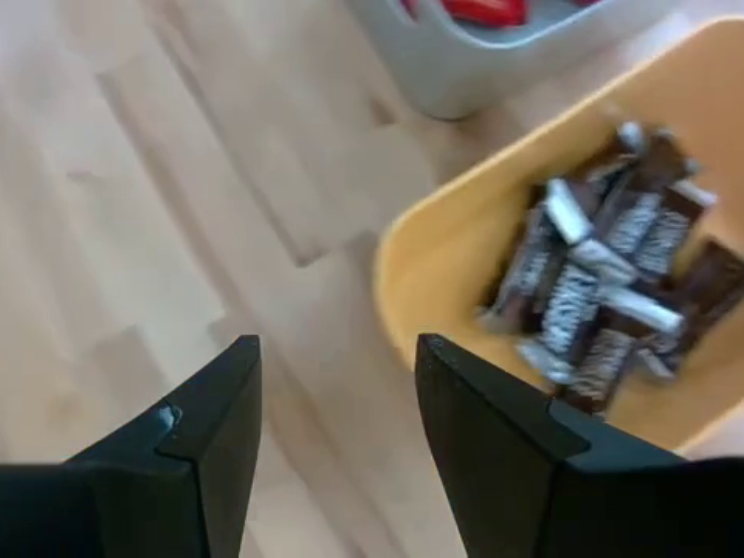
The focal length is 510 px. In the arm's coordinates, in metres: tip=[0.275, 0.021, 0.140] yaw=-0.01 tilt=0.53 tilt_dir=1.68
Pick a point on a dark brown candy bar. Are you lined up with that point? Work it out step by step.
Dark brown candy bar: pixel (721, 279)
Spot straight below the gripper: (345, 361)
Error right in the picture ≈ 0.187 m
Error up in the picture ≈ 0.040 m
Picture right, in the arm's axes = (cos(yaw), sin(yaw)) = (cos(-0.01), sin(-0.01)) = (1.000, -0.010)
Picture up, in the arm's axes = (-sin(yaw), cos(yaw)) = (0.010, 1.000)
Move = error right × picture right + error up × picture up = 0.187 × (1.000, -0.010) + 0.040 × (0.010, 1.000) = (0.187, 0.038) m
Target = tip + move = (0.275, 0.021) + (0.187, 0.038) = (0.462, 0.059) m
Length of the move = √(0.187² + 0.038²) = 0.191 m
Lined up (within 0.02 m)? 0.191 ≥ 0.02, so no
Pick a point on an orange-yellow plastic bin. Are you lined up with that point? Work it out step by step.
Orange-yellow plastic bin: pixel (715, 87)
Spot straight below the gripper: (345, 361)
Error right in the picture ≈ 0.167 m
Error up in the picture ≈ 0.122 m
Picture right, in the arm's axes = (cos(yaw), sin(yaw)) = (cos(-0.01), sin(-0.01)) = (1.000, -0.010)
Picture up, in the arm's axes = (-sin(yaw), cos(yaw)) = (0.010, 1.000)
Move = error right × picture right + error up × picture up = 0.167 × (1.000, -0.010) + 0.122 × (0.010, 1.000) = (0.168, 0.120) m
Target = tip + move = (0.275, 0.021) + (0.168, 0.120) = (0.443, 0.141) m
Length of the move = √(0.168² + 0.120²) = 0.206 m
Lined up (within 0.02 m)? 0.206 ≥ 0.02, so no
